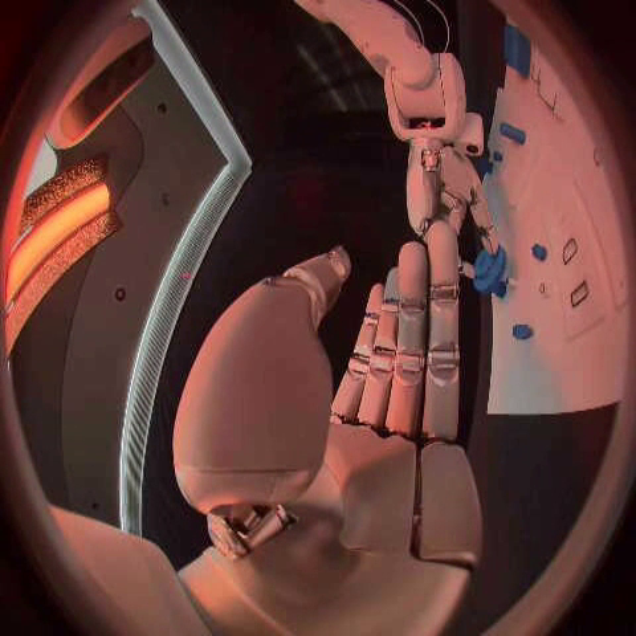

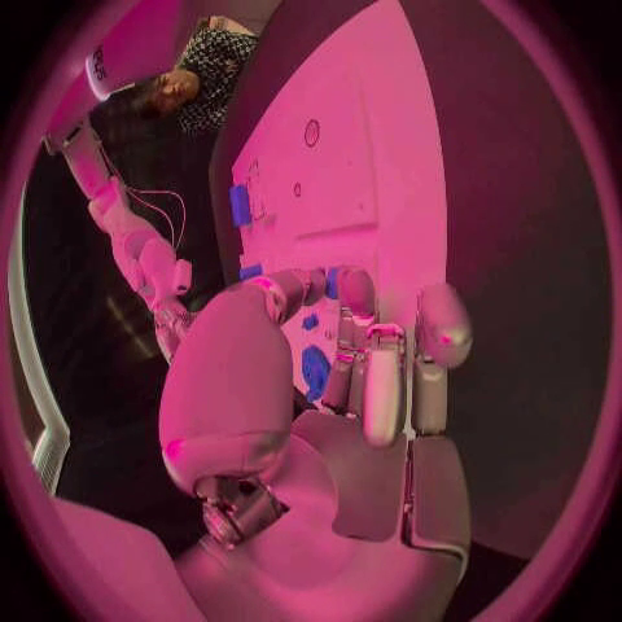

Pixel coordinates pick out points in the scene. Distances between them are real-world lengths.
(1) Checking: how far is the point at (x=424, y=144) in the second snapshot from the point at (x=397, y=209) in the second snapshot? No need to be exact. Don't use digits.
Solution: Four centimetres
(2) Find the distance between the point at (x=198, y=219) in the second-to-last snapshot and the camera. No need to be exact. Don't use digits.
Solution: One hundred twenty-seven centimetres
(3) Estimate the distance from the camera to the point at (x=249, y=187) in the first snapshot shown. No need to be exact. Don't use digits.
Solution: One hundred forty-one centimetres
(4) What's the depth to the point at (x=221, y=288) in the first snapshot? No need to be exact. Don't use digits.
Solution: One hundred seven centimetres
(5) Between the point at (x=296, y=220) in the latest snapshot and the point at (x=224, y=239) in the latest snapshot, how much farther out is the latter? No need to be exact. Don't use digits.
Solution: Thirty-three centimetres
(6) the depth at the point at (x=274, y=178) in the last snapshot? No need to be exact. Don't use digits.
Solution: Twenty-one centimetres
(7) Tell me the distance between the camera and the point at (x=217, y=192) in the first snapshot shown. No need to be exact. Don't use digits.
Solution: One hundred forty centimetres
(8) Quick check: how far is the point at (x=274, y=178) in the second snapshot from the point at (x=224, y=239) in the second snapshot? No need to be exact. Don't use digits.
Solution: Forty centimetres
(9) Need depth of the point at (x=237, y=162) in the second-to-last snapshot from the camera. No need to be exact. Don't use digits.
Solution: One hundred fifty-two centimetres
